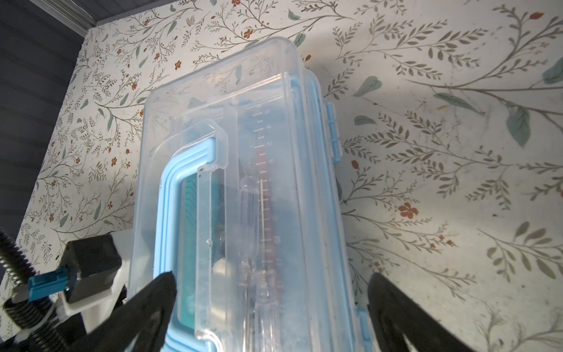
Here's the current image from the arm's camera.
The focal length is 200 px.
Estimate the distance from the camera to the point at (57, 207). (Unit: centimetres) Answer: 42.4
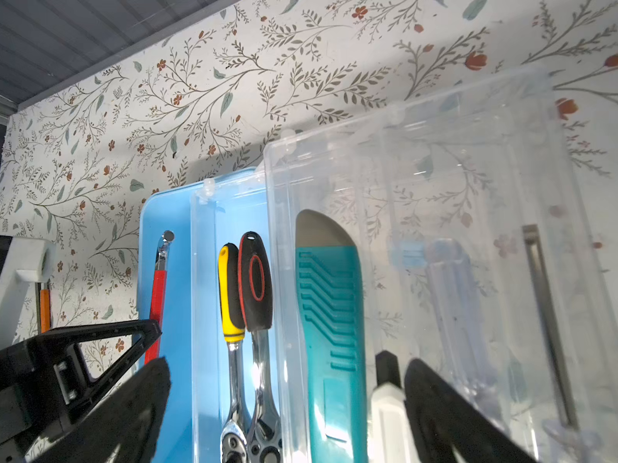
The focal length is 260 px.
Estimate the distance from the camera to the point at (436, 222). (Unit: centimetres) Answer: 23.2
